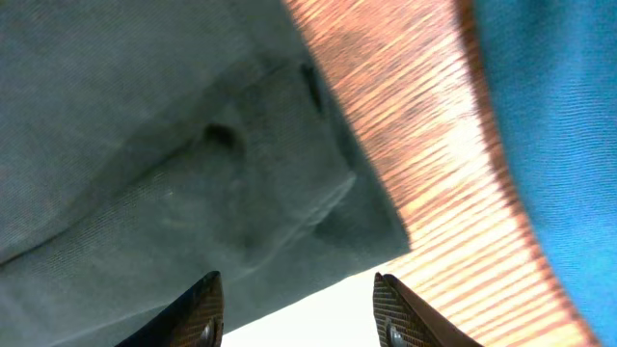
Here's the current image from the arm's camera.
How far is the spot at pixel [566, 170] from me, looking through this camera? Measure in millimeters. Leave out the unit.
Answer: 112
Which has the larger depth value, the spot at pixel [495, 321] or the spot at pixel [40, 187]?
Answer: spot at pixel [495, 321]
i need the depth for the spot at pixel [315, 236]
Measure in millimeters. Leave out the unit.
Answer: 132
What depth does the camera see the spot at pixel [576, 286] at? Measure in millimeters. Leave out the unit.
Answer: 135
I want to know how far the spot at pixel [164, 214] is from the camera. Measure in millimeters. Leave out the unit.
Answer: 126
How far is the spot at pixel [344, 237] from where the picture was taken? Measure in millimeters. Leave out the unit.
Answer: 131
